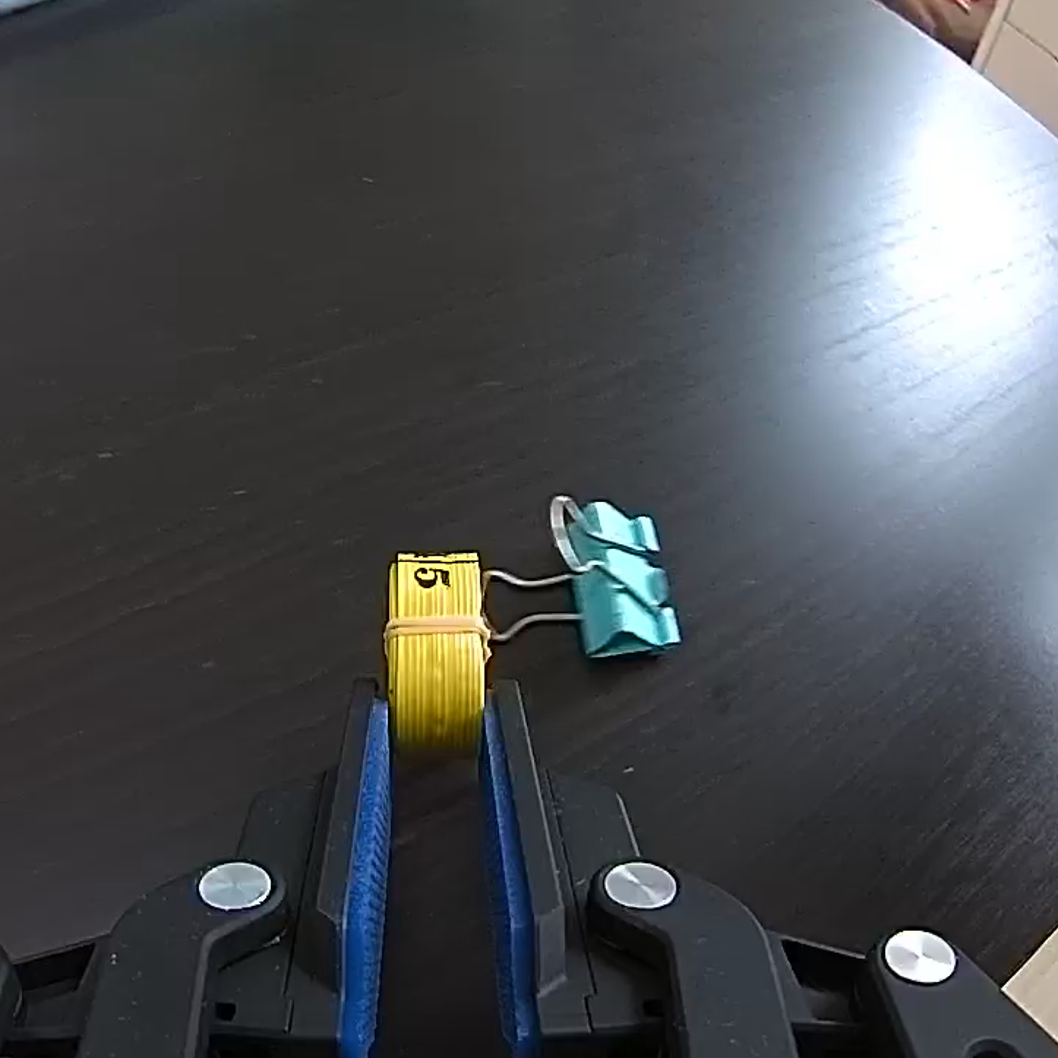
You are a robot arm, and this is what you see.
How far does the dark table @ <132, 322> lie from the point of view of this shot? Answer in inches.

8

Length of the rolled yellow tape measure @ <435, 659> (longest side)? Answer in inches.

1

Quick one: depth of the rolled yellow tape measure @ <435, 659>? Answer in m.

0.12

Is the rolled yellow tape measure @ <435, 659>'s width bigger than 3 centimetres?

nope

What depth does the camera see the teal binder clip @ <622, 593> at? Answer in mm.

149

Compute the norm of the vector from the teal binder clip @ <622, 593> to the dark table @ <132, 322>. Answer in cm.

12

